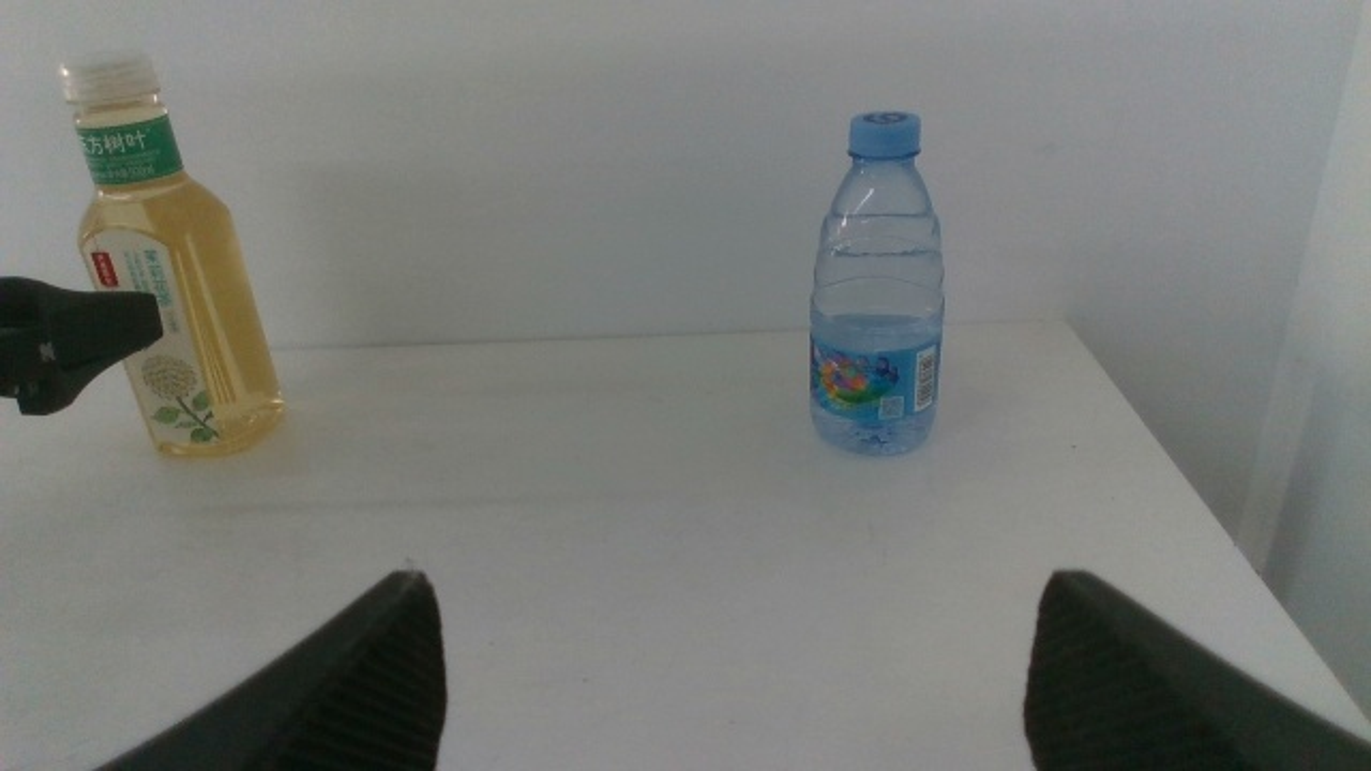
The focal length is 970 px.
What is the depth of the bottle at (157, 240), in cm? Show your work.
Physical size ≈ 20.8 cm
Opposite edges: (96, 55), (228, 452)
Size in the image = √((228 - 96)² + (452 - 55)²) = 418 px
Depth = focal length × physical size / size in the image = 970 × 20.8 / 418 = 48.3 cm
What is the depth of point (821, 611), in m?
0.40
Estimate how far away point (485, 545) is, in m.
0.45
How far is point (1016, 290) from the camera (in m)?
0.64
